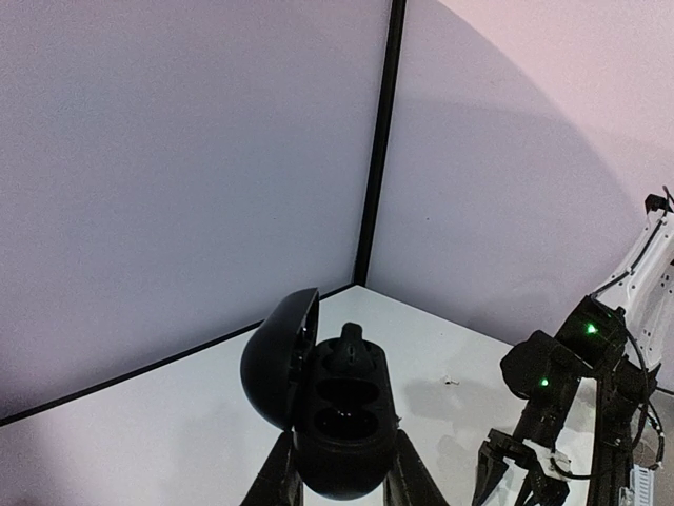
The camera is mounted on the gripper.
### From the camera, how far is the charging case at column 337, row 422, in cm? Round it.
8 centimeters.

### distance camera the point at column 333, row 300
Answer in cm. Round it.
93 centimeters.

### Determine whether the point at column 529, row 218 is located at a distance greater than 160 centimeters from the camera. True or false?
False.

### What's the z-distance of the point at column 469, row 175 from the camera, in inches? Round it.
33 inches.

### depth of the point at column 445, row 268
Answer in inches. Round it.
37 inches.

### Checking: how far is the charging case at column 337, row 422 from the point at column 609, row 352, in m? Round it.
0.41 meters.

